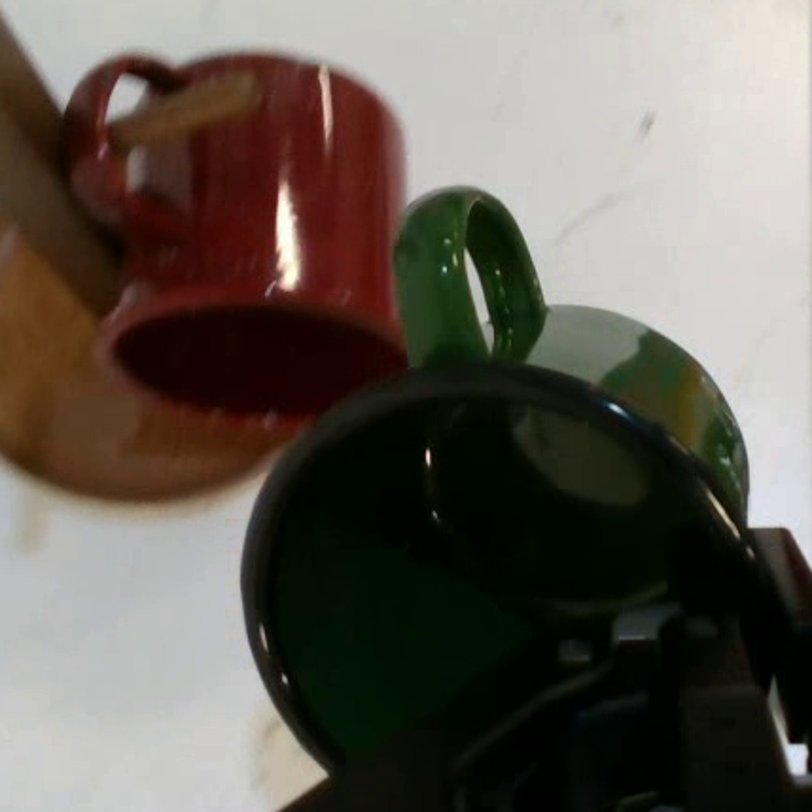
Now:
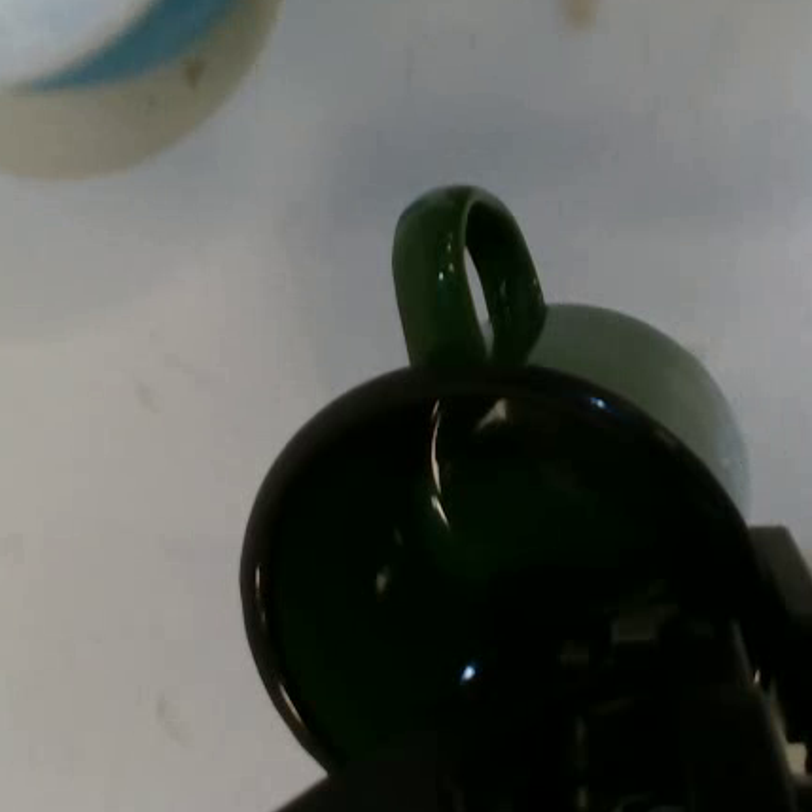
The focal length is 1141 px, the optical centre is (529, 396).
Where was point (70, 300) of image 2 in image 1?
out of view
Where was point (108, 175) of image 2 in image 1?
out of view
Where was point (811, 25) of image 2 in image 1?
[204, 580]
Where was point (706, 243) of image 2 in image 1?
[103, 747]
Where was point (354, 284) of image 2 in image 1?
out of view
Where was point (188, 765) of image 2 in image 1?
out of view
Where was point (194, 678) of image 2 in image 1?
out of view
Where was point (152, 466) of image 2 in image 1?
out of view
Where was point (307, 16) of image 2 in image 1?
out of view
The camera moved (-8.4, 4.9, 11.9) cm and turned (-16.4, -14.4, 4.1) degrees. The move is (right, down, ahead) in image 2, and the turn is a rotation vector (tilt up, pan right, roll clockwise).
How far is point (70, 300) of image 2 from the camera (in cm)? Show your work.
In image 1: out of view, so can't triangulate
Depth: about 36.6 cm
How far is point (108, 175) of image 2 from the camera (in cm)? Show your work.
In image 1: out of view, so can't triangulate
Depth: about 36.3 cm
